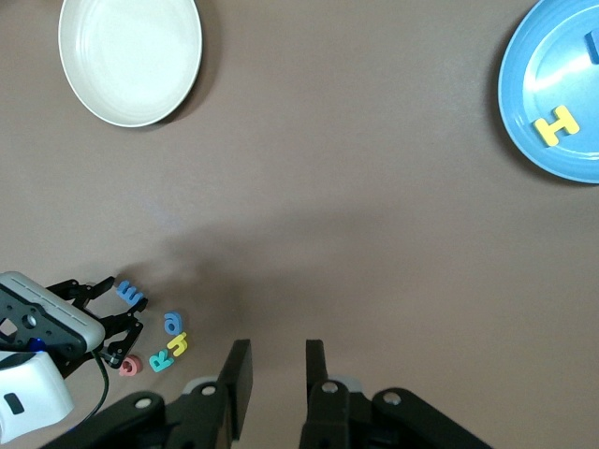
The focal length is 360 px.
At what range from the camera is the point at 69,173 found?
0.520m

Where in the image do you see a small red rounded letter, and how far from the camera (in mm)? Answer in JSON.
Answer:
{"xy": [131, 366], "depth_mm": 551}

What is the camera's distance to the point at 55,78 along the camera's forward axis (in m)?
0.497

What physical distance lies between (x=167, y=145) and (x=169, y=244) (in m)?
0.135

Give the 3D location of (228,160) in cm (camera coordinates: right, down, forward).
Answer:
(-9.2, -8.3, 45.8)

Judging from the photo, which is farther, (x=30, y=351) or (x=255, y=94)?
(x=255, y=94)

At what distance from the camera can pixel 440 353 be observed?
1.439 ft

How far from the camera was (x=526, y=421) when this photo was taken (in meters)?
0.429

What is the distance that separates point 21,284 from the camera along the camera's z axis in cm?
35.0

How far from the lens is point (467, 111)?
38.5cm

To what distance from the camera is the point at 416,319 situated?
1.438 feet

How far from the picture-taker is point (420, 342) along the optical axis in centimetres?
44.2

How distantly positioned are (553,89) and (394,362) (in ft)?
1.151

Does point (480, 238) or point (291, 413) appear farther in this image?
point (291, 413)

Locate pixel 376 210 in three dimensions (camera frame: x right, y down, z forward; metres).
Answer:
(0.088, -0.019, 0.426)

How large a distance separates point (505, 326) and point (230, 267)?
34.4 centimetres

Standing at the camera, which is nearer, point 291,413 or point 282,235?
point 282,235

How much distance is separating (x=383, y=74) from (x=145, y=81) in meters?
0.298
